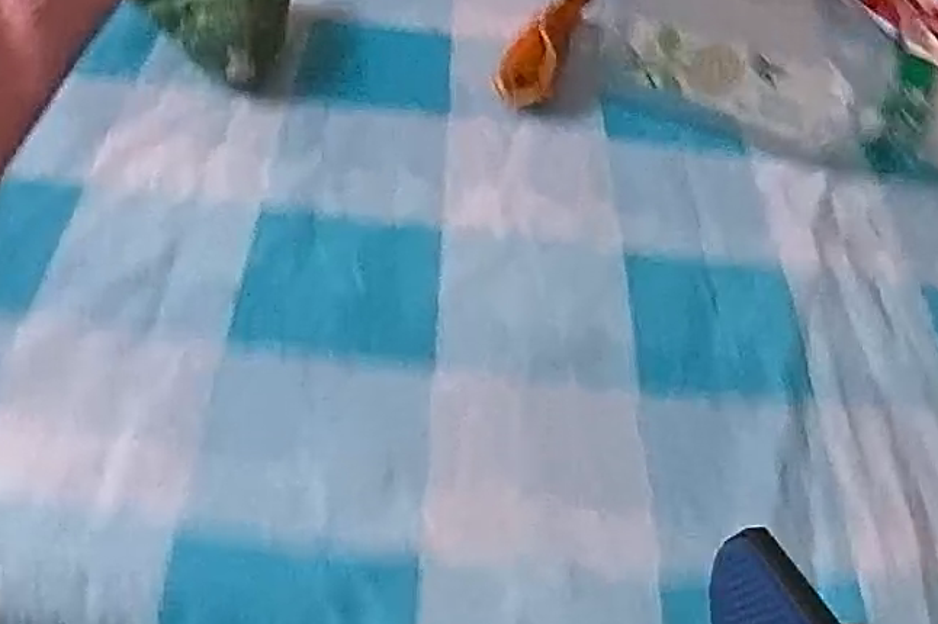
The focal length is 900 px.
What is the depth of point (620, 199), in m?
0.275
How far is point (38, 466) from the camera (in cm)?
20.2
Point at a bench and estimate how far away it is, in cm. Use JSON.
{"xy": [497, 359], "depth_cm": 23.0}
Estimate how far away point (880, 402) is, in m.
0.224
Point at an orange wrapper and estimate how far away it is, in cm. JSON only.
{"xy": [542, 51], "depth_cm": 30.4}
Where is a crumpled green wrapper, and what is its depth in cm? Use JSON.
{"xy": [215, 12], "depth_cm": 29.5}
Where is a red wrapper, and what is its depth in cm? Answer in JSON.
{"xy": [922, 6], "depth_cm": 34.8}
